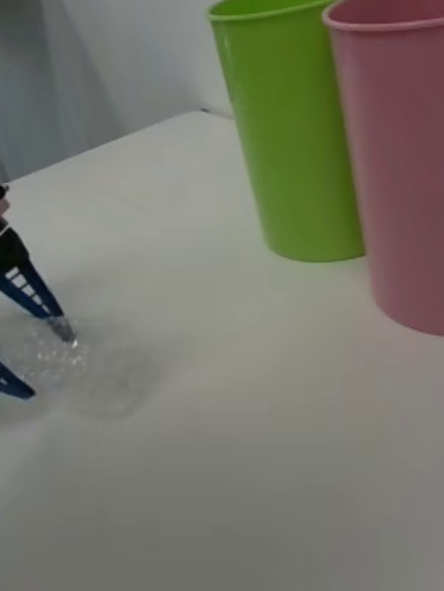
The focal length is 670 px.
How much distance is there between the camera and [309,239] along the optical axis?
581 mm

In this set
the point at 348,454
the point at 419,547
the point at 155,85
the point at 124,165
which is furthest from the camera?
the point at 155,85

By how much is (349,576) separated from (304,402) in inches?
5.25

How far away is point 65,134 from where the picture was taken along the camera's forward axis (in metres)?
1.577

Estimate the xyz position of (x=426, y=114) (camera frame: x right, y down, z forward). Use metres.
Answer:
(0.117, -0.104, 0.379)

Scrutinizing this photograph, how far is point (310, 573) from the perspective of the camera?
0.333 m

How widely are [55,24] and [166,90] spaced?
0.411 meters

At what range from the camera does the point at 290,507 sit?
37.0cm

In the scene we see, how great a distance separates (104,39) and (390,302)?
0.908 metres

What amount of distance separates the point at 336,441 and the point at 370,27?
0.793 feet

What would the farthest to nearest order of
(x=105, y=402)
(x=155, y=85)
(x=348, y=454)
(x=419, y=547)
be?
(x=155, y=85) → (x=105, y=402) → (x=348, y=454) → (x=419, y=547)

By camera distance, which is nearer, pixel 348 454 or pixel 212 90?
pixel 348 454

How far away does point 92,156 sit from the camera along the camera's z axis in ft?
3.150

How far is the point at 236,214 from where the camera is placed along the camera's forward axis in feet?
2.325

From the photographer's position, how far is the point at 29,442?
0.467m

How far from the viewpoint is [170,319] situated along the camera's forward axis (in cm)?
56.4

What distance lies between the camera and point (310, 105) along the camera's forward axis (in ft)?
1.661

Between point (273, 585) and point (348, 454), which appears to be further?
point (348, 454)

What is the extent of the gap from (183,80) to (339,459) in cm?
78.8

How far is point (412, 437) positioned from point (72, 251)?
17.43 inches

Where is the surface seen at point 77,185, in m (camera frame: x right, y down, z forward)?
(-0.190, -0.144, 0.879)

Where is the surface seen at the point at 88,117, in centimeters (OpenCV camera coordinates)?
(-28.0, -37.6, 141.1)

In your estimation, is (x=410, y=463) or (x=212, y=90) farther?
(x=212, y=90)
